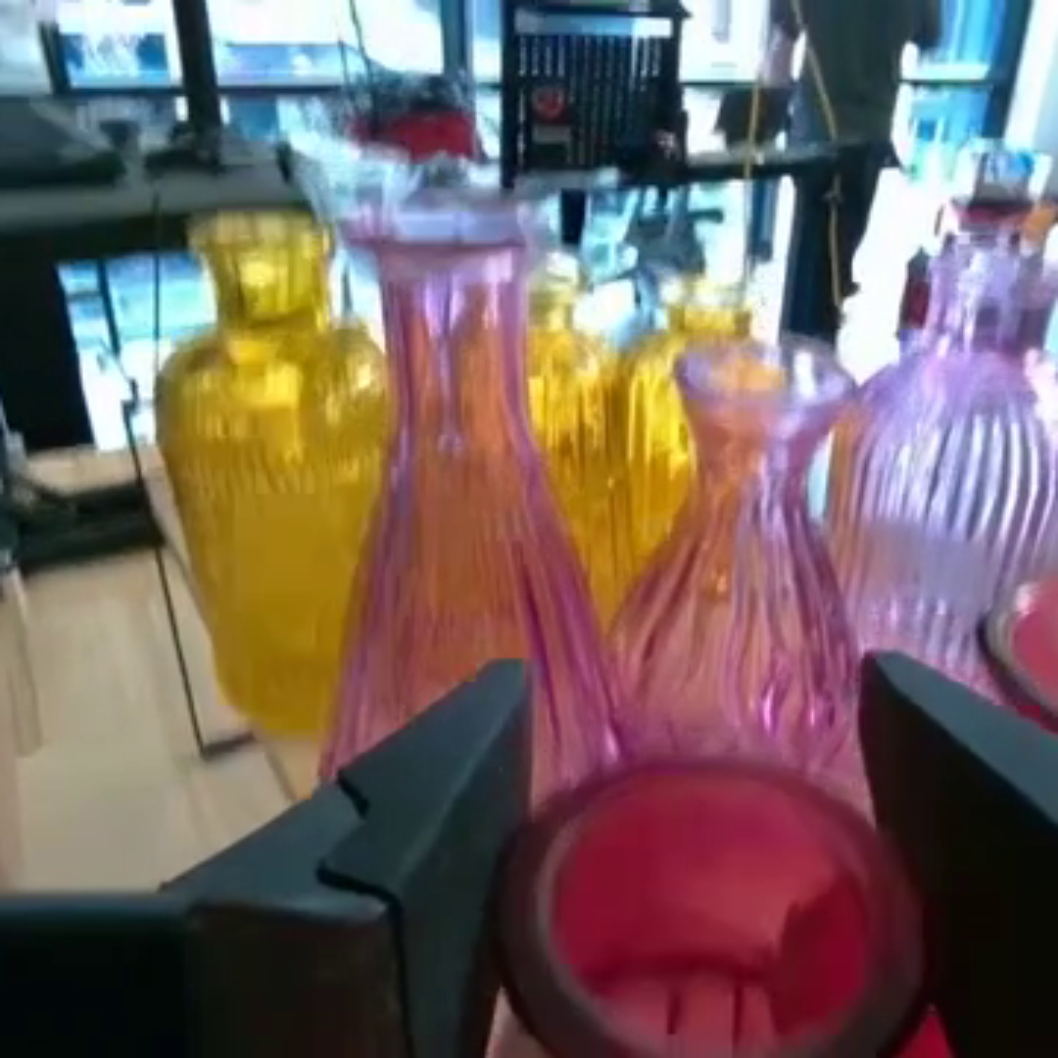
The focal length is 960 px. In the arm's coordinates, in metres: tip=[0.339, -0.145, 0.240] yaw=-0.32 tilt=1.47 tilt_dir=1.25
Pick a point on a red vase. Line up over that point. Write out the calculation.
Red vase: at (703, 900)
Where the gripper would land: below the picture
Error right in the picture ≈ -0.003 m
Error up in the picture ≈ -0.024 m (measured parallel to the ground, though from here the point appears above the landing spot)
Picture right, in the arm's axes = (cos(yaw), sin(yaw)) = (cos(-0.32), sin(-0.32)) = (0.949, -0.315)
Picture up, in the arm's axes = (-sin(yaw), cos(yaw)) = (0.315, 0.949)
Move = error right × picture right + error up × picture up = -0.003 × (0.949, -0.315) + (-0.024) × (0.315, 0.949) = (-0.010, -0.022) m
Goal = tip + move = (0.339, -0.145) + (-0.010, -0.022) = (0.329, -0.167) m
Length of the move = √((-0.010)² + (-0.022)²) = 0.024 m
Lined up before the move (within 0.02 m)? 0.024 ≥ 0.02, so no
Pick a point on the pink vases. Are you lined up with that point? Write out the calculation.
Pink vases: at (771, 589)
Where the gripper would land: below the picture
Error right in the picture ≈ 0.023 m
Error up in the picture ≈ 0.083 m
Picture right, in the arm's axes = (cos(yaw), sin(yaw)) = (cos(-0.32), sin(-0.32)) = (0.949, -0.315)
Picture up, in the arm's axes = (-sin(yaw), cos(yaw)) = (0.315, 0.949)
Move = error right × picture right + error up × picture up = 0.023 × (0.949, -0.315) + 0.083 × (0.315, 0.949) = (0.048, 0.072) m
Goal = tip + move = (0.339, -0.145) + (0.048, 0.072) = (0.387, -0.073) m
Length of the move = √(0.048² + 0.072²) = 0.087 m
Lined up (within 0.02 m)? 0.087 ≥ 0.02, so no
